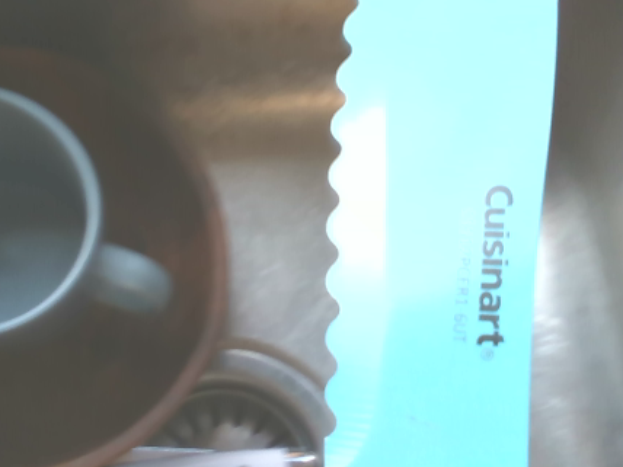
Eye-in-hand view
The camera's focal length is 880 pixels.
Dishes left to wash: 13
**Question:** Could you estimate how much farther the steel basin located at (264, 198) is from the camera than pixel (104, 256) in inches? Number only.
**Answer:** 3.9

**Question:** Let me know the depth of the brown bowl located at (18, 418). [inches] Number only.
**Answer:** 13.6

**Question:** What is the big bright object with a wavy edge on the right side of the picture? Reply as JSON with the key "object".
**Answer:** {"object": "knife"}

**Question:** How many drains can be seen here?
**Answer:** One drain

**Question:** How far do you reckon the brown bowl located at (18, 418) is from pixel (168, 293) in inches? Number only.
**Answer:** 3.3

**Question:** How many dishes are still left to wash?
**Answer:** There are 13 dishes left to wash.

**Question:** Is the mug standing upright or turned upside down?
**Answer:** Upright

